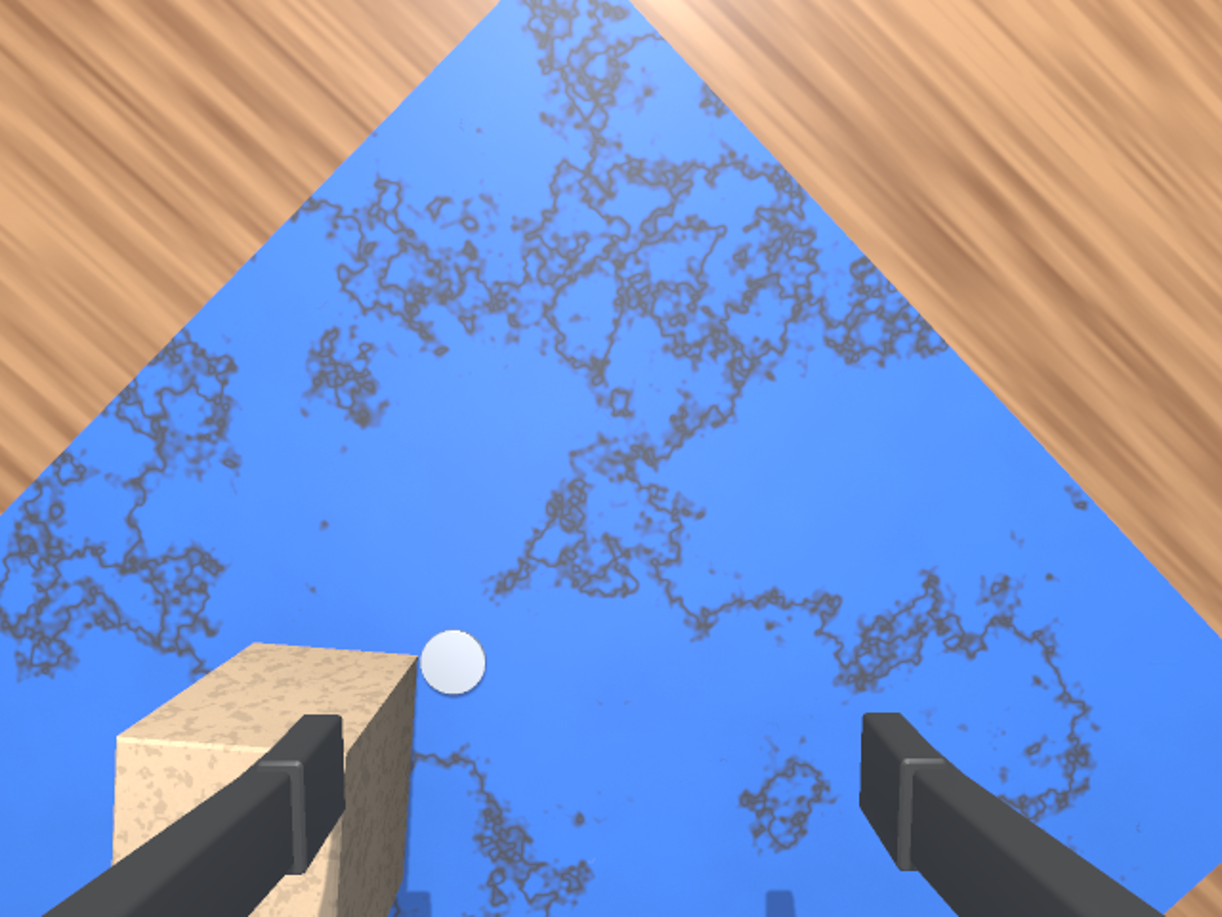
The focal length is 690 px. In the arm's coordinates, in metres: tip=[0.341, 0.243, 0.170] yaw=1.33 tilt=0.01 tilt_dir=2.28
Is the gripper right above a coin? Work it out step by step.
Coin: pixel (453, 661)
Going straight down, the gripper lands at: (602, 623)
Error right in the image ≈ -0.046 m
Error up in the image ≈ -0.011 m
Image right, in the arm's axes = (cos(yaw), sin(yaw)) = (cos(1.33), sin(1.33)) = (0.238, 0.971)
Image up, in the arm's axes = (-sin(yaw), cos(yaw)) = (-0.971, 0.238)
Move = error right × image right + error up × image up = -0.046 × (0.238, 0.971) + (-0.011) × (-0.971, 0.238) = (0.000, -0.047) m
New position = tip + move = (0.341, 0.243) + (0.000, -0.047) = (0.341, 0.196) m
Length of the move = √(0.000² + (-0.047)²) = 0.047 m
Lined up (within 0.02 m)? 0.047 ≥ 0.02, so no
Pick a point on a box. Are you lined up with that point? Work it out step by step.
Box: pixel (245, 726)
Going straight down, the gripper lands at: (602, 623)
Error right in the image ≈ -0.082 m
Error up in the image ≈ -0.008 m
Image right, in the arm's axes = (cos(yaw), sin(yaw)) = (cos(1.33), sin(1.33)) = (0.238, 0.971)
Image up, in the arm's axes = (-sin(yaw), cos(yaw)) = (-0.971, 0.238)
Move = error right × image right + error up × image up = -0.082 × (0.238, 0.971) + (-0.008) × (-0.971, 0.238) = (-0.012, -0.082) m
New position = tip + move = (0.341, 0.243) + (-0.012, -0.082) = (0.329, 0.161) m
Length of the move = √((-0.012)² + (-0.082)²) = 0.083 m
Lined up (within 0.02 m)? 0.083 ≥ 0.02, so no
